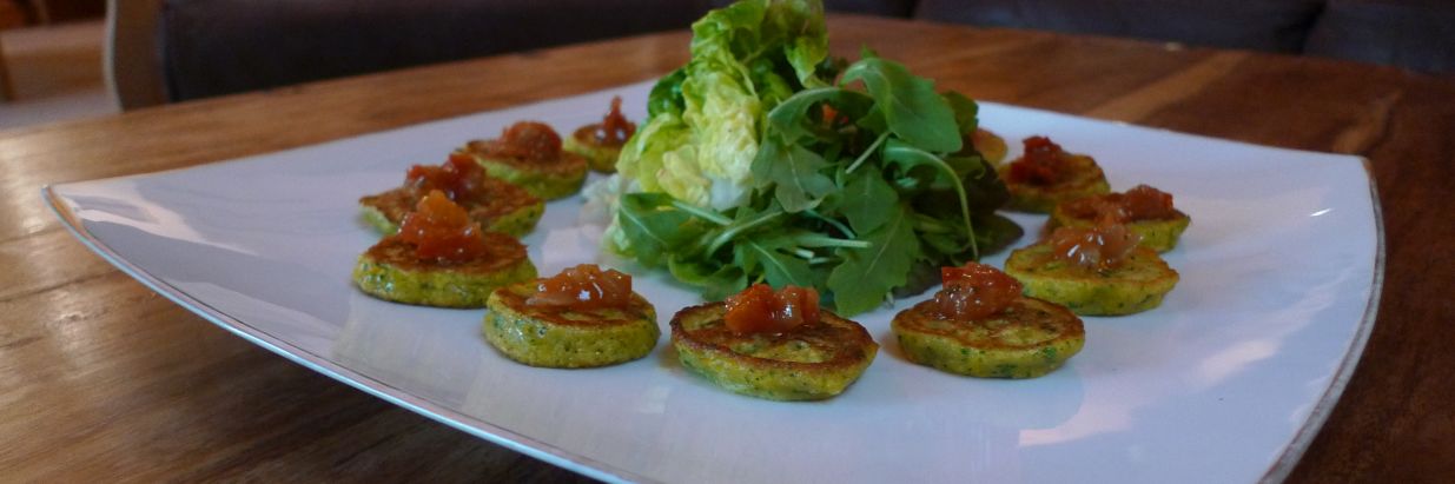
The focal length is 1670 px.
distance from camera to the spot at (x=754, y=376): 43.4 centimetres.
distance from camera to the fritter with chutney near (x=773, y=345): 45.5 centimetres.
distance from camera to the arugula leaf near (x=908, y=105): 54.5 centimetres.
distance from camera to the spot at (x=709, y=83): 59.0 centimetres.
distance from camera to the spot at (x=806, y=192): 54.4 centimetres.
